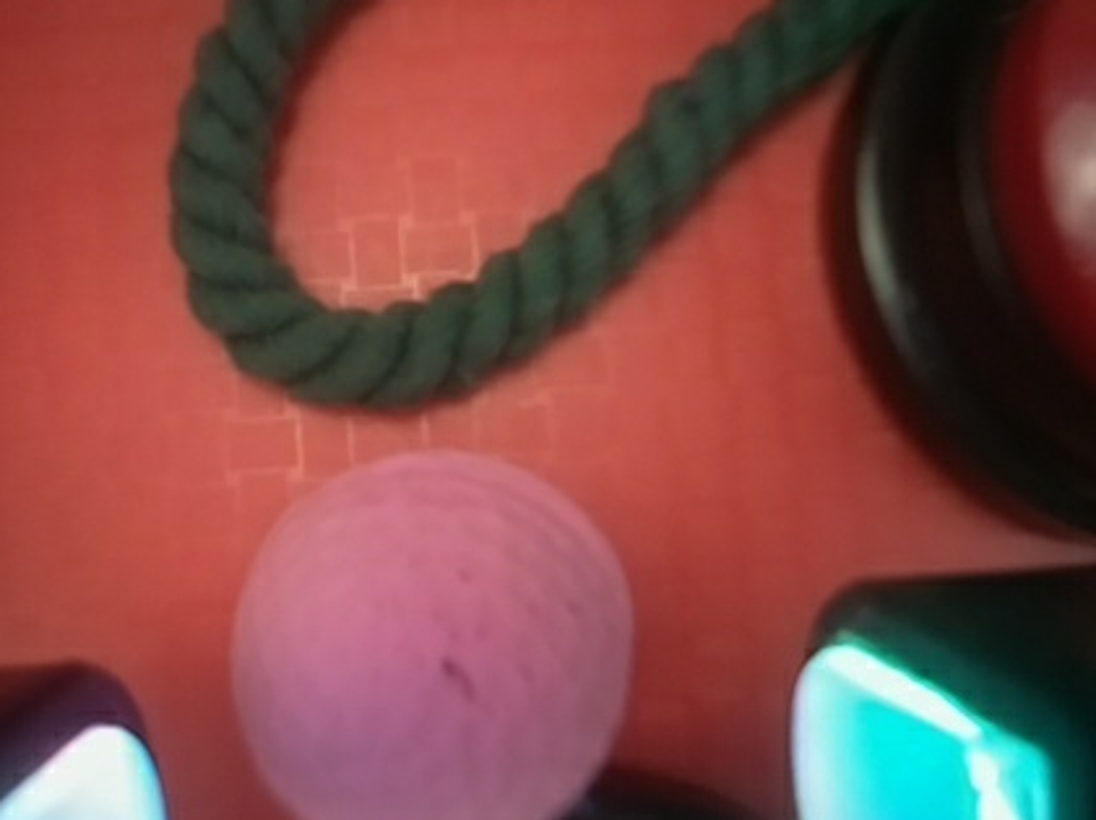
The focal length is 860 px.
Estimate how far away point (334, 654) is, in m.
0.077
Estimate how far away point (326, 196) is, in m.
0.118
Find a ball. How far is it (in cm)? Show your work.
Location: (433, 633)
Edges: (235, 662), (631, 662)
Size in pixels = 631 − 235 = 396 px
True size ≈ 3.8 cm
Distance from the camera = focal length × true size / size in pixels = 860 × 3.8 / 396 = 8.3 cm
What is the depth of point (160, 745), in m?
0.109
